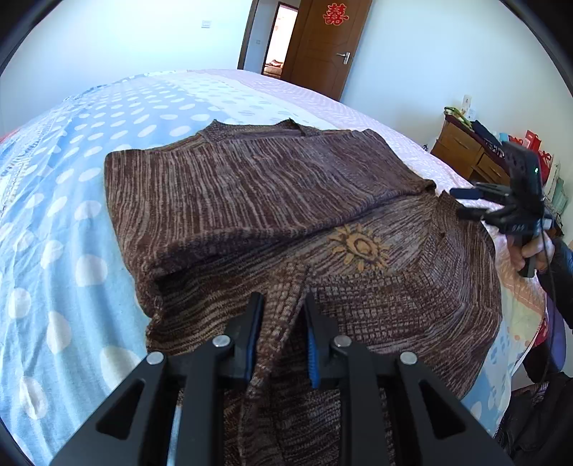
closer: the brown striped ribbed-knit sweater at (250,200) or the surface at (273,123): The brown striped ribbed-knit sweater at (250,200).
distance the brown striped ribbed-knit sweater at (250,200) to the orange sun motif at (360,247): 9 cm.
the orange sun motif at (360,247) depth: 16 cm.
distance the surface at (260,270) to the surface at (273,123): 29 cm.
